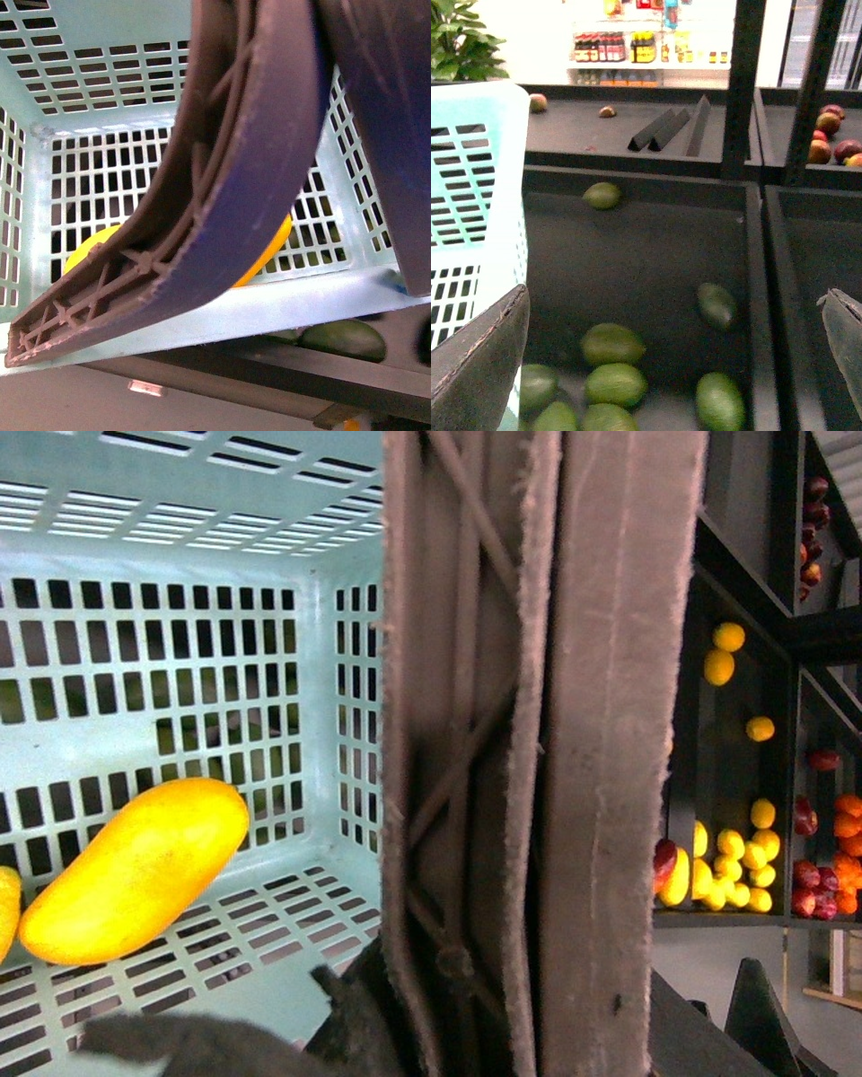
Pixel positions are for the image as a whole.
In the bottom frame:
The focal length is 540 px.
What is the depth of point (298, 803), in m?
0.364
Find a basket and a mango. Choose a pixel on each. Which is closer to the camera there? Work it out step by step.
Basket: pixel (162, 700), depth ≈ 29.9 cm
Mango: pixel (135, 870), depth ≈ 25.7 cm
Depths: 25.7 < 29.9
Closer: mango
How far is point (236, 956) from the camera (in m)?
0.280
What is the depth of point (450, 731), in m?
0.076
